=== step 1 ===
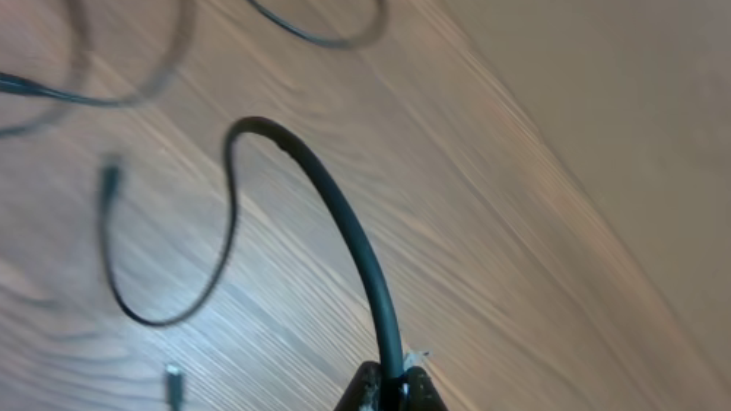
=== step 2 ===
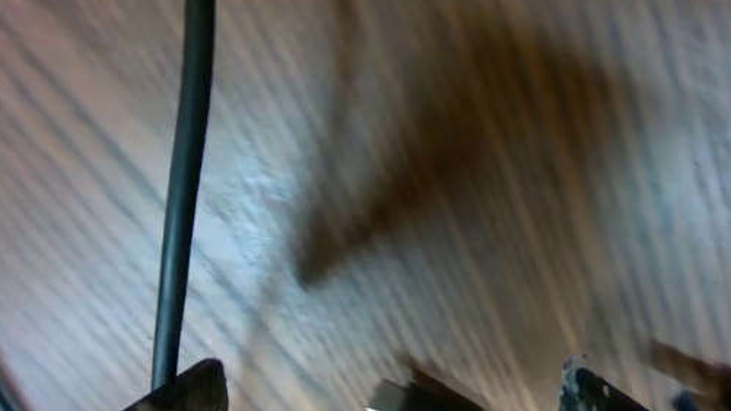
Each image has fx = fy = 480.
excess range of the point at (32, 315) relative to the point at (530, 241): 44 mm
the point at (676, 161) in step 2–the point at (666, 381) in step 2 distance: 51 mm
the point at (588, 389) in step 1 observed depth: 641 mm
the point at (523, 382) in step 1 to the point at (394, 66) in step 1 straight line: 423 mm
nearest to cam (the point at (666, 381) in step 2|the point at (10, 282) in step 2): the point at (666, 381) in step 2
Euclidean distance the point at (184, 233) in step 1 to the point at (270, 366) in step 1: 140 mm
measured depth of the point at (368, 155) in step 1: 522 mm
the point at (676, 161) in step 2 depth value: 81 mm
